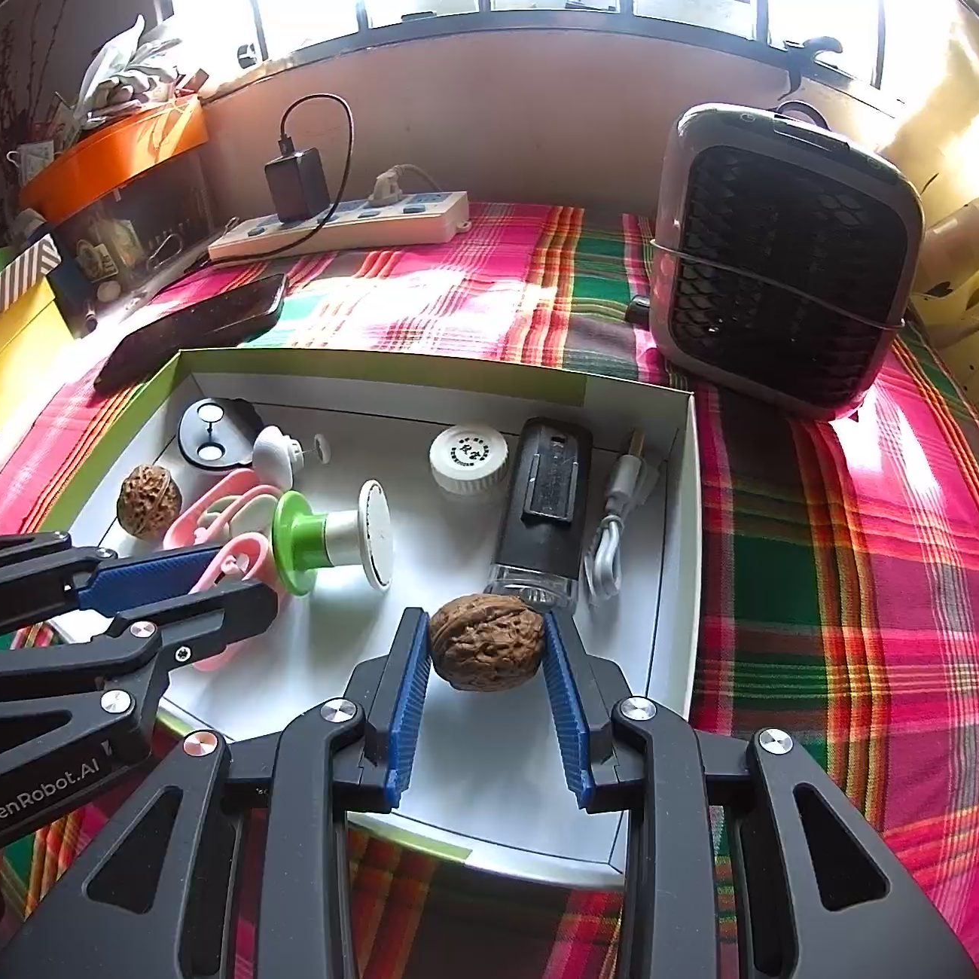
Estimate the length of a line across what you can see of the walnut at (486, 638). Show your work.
Physical span ≈ 2.5 cm
Edge pixels: (485, 593), (488, 692)
Span in the image = √((488 − 485)² + (692 − 593)²) = 99 px
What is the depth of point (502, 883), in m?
0.09
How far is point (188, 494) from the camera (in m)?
0.18
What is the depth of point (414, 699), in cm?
9.1
